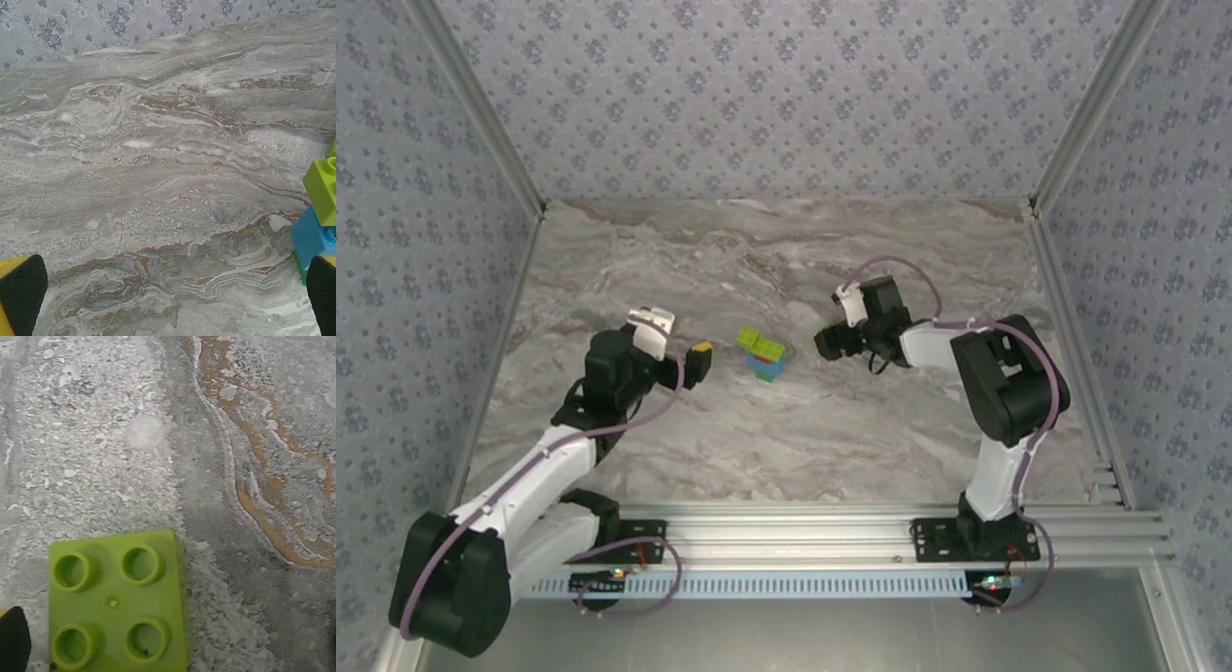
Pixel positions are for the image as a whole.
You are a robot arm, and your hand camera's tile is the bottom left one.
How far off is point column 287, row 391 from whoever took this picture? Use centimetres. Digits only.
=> 11.3
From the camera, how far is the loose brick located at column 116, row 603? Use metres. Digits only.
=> 0.087
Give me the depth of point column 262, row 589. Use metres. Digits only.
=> 0.102
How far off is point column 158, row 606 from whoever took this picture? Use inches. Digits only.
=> 3.4
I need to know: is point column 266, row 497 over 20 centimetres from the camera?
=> No.
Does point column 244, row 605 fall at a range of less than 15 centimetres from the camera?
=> Yes.
